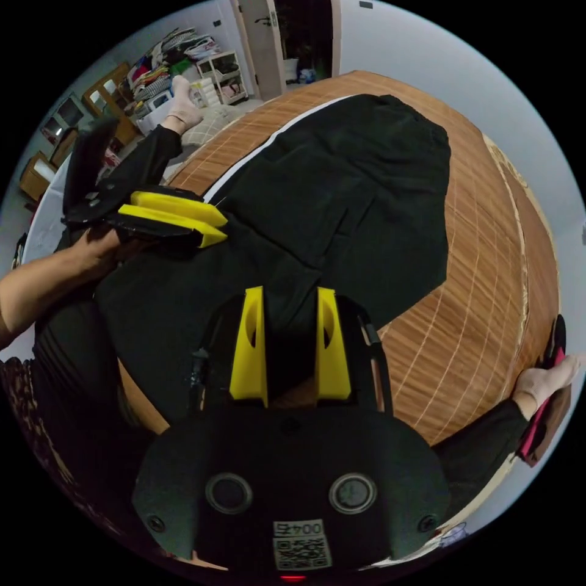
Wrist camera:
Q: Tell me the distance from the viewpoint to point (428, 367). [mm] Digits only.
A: 171
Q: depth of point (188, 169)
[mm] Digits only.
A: 241
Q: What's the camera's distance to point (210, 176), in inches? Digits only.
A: 9.1
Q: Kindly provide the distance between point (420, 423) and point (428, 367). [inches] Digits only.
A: 3.3
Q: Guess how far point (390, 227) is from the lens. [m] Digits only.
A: 0.180
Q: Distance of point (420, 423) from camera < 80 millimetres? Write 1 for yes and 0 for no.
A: 0
